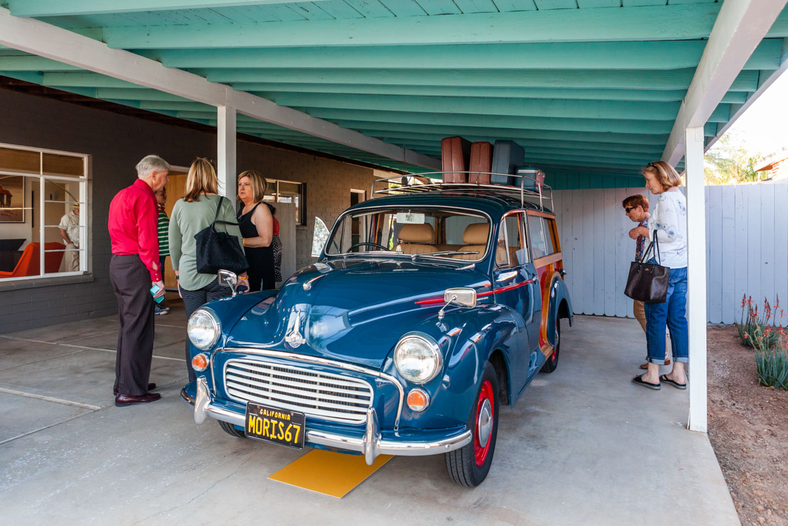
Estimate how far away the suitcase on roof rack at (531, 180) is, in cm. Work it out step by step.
Endpoints: (515, 178), (544, 178)
Real size ≈ 31.1 cm
Size in the image = 544 − 515 = 29 px
Focal length ≈ 530 px
Distance = focal length × real size ÷ size in the image = 530 × 31.1 ÷ 29 = 568.4 cm
